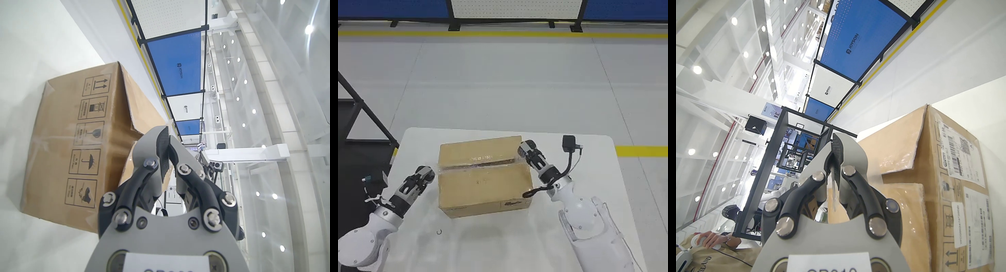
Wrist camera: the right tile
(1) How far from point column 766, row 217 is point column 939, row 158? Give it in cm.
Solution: About 18.5 cm apart.
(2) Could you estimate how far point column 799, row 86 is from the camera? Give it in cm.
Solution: 489.1 cm, roughly.
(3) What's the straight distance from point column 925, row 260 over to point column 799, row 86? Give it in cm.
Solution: The distance is about 543.6 cm.
